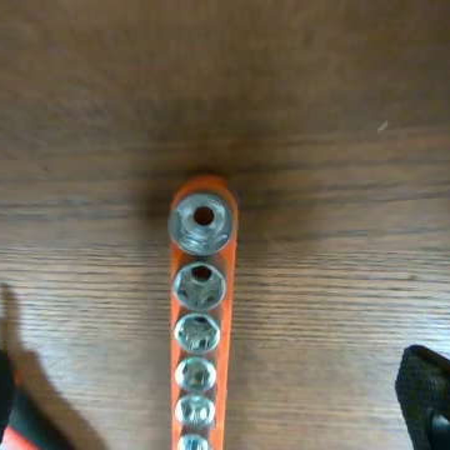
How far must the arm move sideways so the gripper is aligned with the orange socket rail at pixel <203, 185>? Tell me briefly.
For the orange socket rail at pixel <203, 185>: 0.1cm left.
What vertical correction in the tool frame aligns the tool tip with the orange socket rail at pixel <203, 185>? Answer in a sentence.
The orange socket rail at pixel <203, 185> is 3.4cm up.
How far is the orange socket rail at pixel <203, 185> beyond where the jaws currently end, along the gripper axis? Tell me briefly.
3.2cm ahead.
